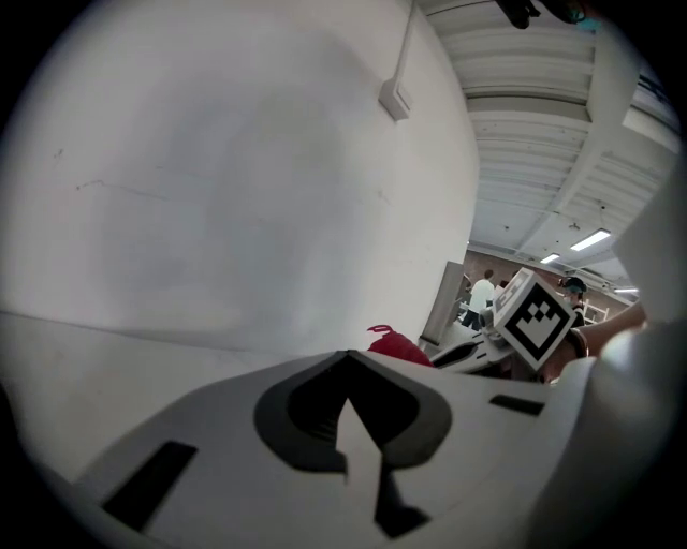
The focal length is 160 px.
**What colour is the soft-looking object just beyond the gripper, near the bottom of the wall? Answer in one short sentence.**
It is red.

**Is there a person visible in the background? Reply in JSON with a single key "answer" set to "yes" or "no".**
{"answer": "yes"}

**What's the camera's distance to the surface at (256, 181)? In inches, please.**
7.3 inches

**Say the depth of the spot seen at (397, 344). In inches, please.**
8.5 inches

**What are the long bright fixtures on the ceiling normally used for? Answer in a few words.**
Lighting the room

